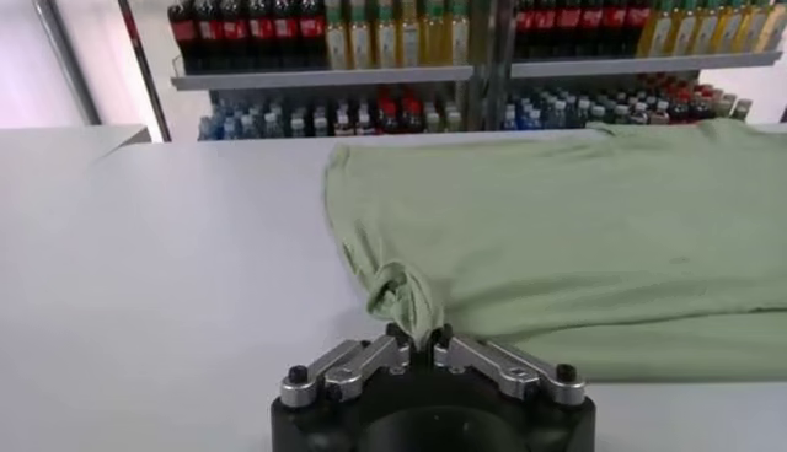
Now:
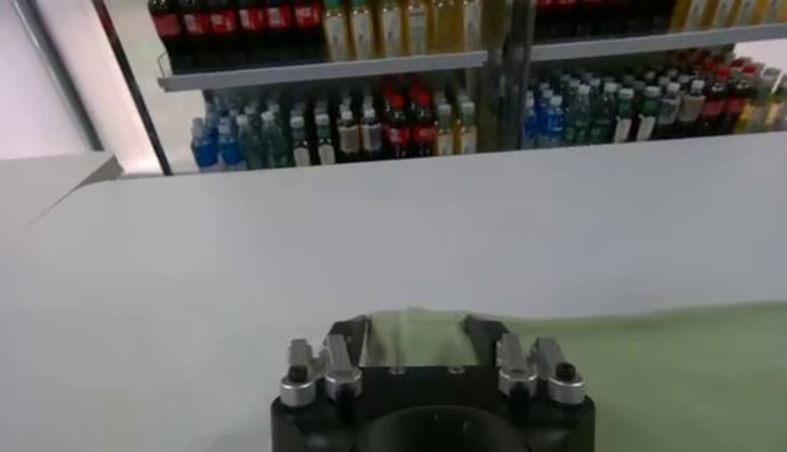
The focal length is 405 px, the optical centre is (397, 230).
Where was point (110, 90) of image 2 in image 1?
[119, 90]
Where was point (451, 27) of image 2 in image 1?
[441, 44]
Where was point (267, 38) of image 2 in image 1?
[274, 46]
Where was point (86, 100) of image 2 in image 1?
[96, 98]
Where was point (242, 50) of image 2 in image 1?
[251, 56]
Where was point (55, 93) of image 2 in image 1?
[68, 91]
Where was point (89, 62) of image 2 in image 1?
[102, 63]
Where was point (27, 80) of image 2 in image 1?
[42, 77]
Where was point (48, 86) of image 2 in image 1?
[62, 84]
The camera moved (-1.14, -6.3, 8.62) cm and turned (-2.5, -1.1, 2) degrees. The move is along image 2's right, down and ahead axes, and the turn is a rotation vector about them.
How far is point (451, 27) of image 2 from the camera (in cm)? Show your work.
Match in image 1: (441, 44)
Lens distortion: small
With the camera's turn undone = (441, 44) rotated by (2.5, 1.1, -2) degrees = (443, 20)
Shift in x = 443 - 451 = -8 px, too small to triangulate
Depth ~ 104.1 cm
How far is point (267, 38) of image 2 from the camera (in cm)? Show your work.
Match in image 1: (274, 46)
Lens distortion: small
With the camera's turn undone = (274, 46) rotated by (2.5, 1.1, -2) degrees = (273, 30)
Shift in y = 30 - 38 = -8 px, too small to triangulate
Depth ~ 98.1 cm
